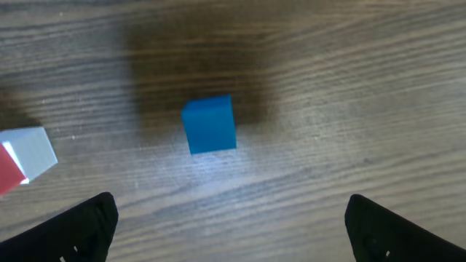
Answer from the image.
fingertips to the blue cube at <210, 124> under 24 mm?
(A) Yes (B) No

B

